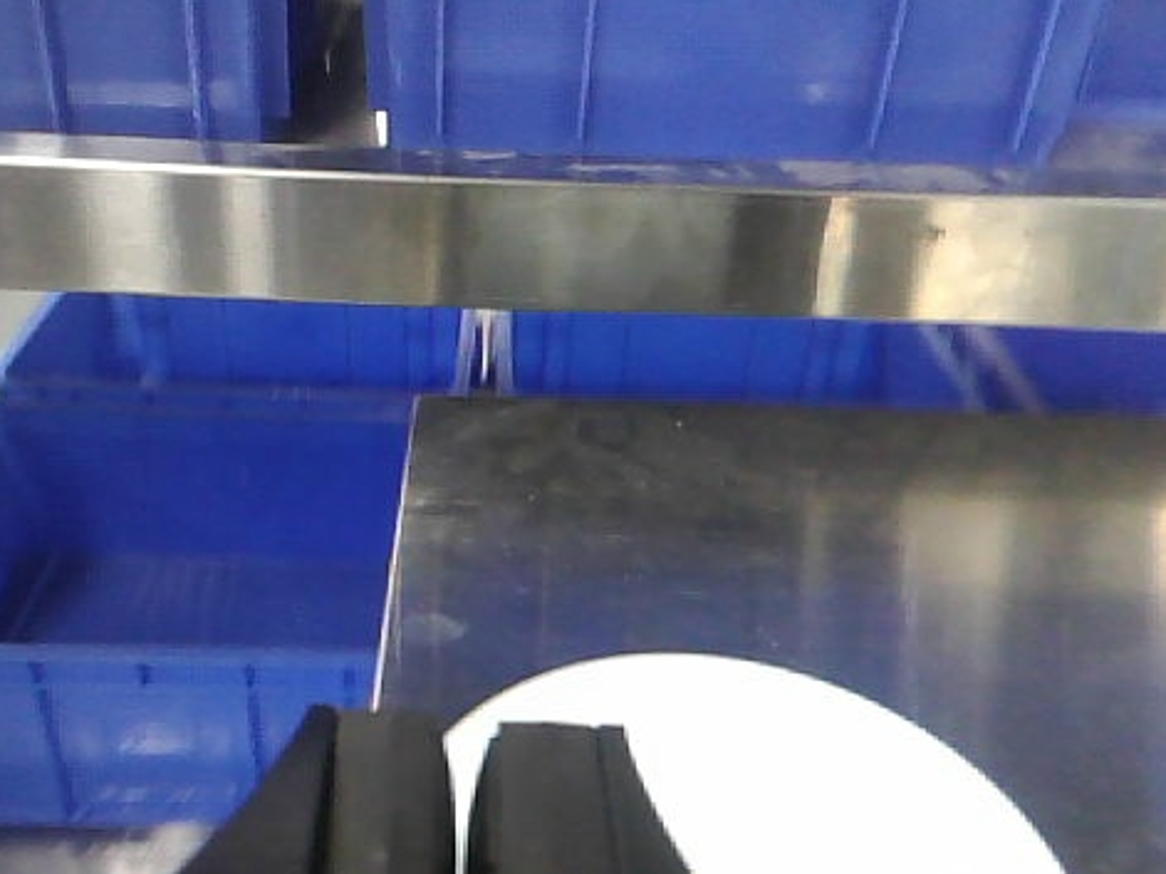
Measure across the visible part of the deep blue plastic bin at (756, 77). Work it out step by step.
Real span ≈ 30.1 cm
Edge pixels: (372, 77), (1080, 77)
Apparent span = 1080 − 372 = 708 px
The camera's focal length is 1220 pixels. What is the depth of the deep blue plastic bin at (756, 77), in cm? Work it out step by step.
Distance = focal length × real span / apparent span = 1220 × 30.1 / 708 = 51.9 cm
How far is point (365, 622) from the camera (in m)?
1.08
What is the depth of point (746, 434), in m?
0.55
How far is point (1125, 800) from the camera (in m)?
0.38
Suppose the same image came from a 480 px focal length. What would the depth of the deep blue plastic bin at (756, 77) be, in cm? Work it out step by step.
Distance = focal length × real span / apparent span = 480 × 30.1 / 708 = 20.4 cm
